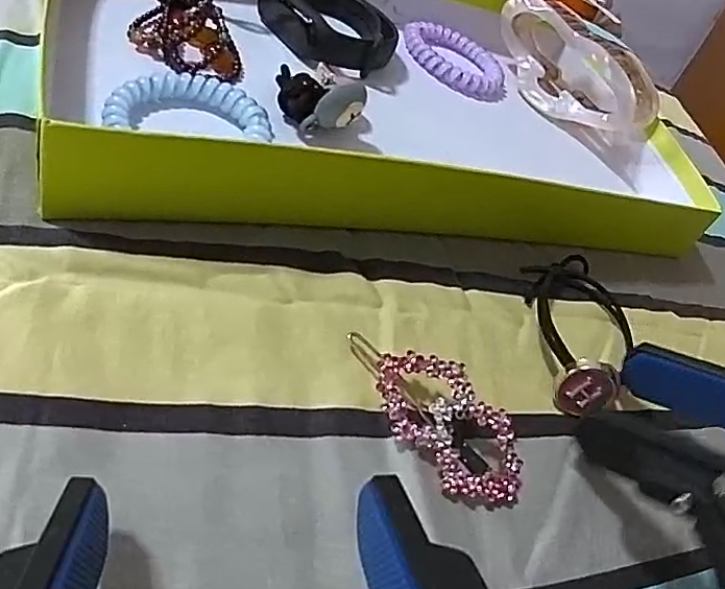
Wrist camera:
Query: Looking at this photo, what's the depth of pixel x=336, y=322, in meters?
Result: about 0.178 meters
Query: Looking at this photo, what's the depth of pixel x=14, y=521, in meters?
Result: about 0.112 meters
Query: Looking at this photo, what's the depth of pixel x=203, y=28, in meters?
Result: about 0.228 meters
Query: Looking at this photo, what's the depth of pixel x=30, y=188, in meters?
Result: about 0.164 meters
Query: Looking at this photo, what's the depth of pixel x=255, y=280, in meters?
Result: about 0.176 meters
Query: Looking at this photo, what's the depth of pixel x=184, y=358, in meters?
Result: about 0.153 meters
